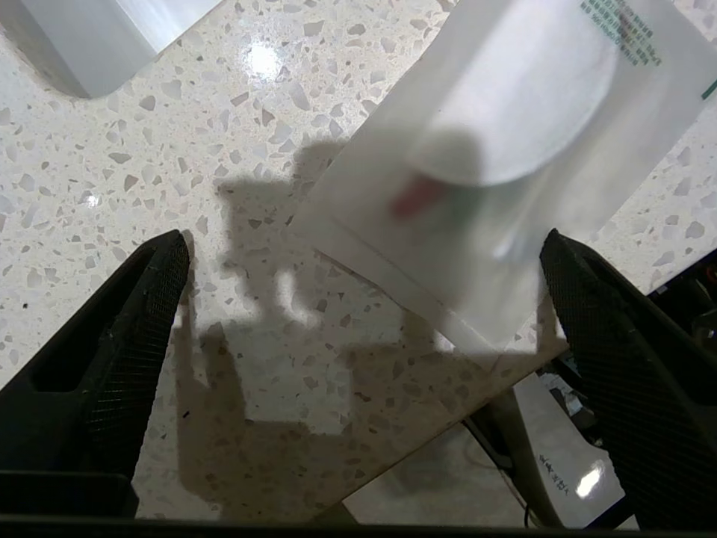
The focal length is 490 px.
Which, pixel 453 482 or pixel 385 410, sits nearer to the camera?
pixel 385 410

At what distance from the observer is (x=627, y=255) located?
0.434 ft

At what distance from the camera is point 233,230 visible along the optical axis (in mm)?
131

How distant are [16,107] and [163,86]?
0.137 feet

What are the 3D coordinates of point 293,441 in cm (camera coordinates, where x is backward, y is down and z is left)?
(-13.7, 4.9, 1.9)

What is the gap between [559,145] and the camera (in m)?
0.126

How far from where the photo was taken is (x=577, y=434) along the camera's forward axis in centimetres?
78.6

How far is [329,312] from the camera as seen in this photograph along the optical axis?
133mm

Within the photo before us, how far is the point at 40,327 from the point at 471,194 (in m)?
0.126

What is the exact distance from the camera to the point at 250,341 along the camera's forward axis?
134 millimetres

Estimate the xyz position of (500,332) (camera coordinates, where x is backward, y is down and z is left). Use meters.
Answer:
(-0.134, 0.017, -0.038)

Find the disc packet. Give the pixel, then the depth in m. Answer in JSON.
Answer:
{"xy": [505, 171], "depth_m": 0.127}

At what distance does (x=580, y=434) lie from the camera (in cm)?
79.0

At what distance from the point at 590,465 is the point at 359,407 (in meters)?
0.798

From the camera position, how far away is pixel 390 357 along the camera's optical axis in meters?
0.135

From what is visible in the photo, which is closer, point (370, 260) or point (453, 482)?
point (370, 260)

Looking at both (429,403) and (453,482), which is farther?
(453,482)

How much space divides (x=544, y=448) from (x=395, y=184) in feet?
2.547
